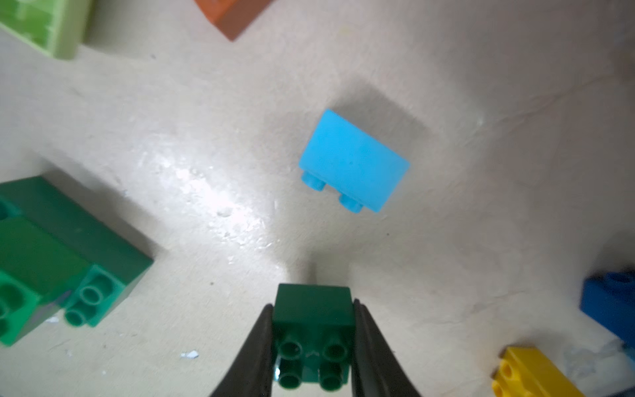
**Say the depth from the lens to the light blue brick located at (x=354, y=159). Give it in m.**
0.072 m.

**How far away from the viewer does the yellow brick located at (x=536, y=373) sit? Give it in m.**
0.119 m.

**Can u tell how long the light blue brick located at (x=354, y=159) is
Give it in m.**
0.031 m.

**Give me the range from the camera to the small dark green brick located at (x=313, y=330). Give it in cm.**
8.4 cm.

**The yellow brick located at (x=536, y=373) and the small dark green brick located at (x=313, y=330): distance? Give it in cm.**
13.1 cm.

